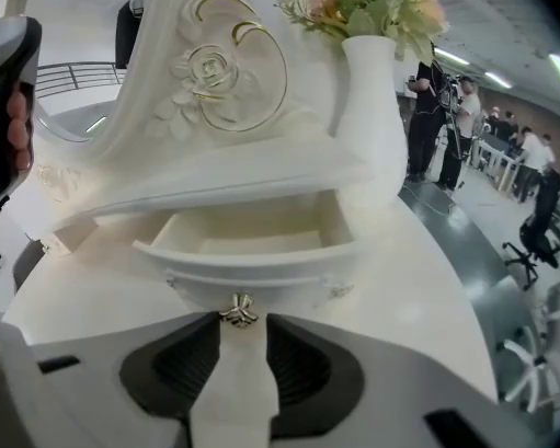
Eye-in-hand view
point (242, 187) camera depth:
10.9 cm
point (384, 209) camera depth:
21.2 cm
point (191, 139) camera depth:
20.2 cm
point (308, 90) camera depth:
17.8 cm
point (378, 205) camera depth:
20.8 cm
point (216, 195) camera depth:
11.1 cm
